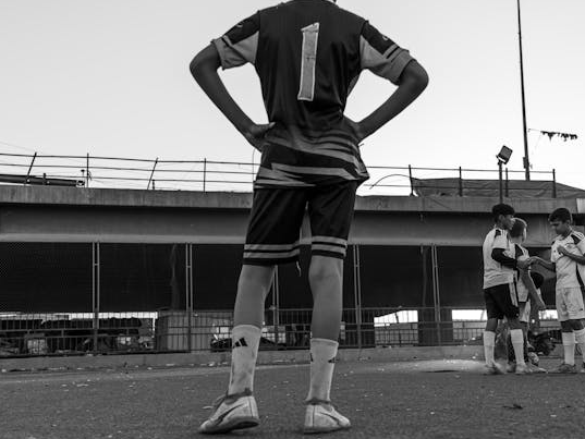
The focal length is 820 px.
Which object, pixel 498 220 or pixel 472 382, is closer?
pixel 472 382

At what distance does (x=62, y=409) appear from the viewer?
5757 millimetres

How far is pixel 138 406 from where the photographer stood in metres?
5.69

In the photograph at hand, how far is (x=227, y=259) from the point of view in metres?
30.0

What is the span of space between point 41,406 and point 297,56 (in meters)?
3.61

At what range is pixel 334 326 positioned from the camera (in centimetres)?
373

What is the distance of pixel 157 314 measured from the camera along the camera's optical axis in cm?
2581

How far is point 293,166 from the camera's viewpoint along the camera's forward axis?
3743mm

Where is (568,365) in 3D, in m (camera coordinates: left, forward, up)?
(-3.42, 10.26, -1.81)

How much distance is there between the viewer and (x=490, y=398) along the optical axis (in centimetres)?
542

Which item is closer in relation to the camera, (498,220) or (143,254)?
(498,220)

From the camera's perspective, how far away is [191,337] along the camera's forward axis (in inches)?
901

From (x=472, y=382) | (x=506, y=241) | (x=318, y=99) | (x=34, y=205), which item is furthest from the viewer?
(x=34, y=205)

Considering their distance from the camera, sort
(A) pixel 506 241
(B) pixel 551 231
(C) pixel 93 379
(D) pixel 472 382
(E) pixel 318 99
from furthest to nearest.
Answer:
(B) pixel 551 231
(C) pixel 93 379
(A) pixel 506 241
(D) pixel 472 382
(E) pixel 318 99

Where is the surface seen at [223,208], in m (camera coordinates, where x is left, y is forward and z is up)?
(2.24, 26.88, 0.36)

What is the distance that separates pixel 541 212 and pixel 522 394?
24948 mm

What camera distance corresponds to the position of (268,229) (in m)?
3.78

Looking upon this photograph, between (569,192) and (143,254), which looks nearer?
(143,254)

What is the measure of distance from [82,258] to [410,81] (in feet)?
79.2

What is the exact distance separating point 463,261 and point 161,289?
37.9ft

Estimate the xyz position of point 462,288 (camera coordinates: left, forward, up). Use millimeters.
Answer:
(-7293, 35400, -2940)

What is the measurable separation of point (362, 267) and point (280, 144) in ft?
94.8

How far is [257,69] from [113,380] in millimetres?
8721
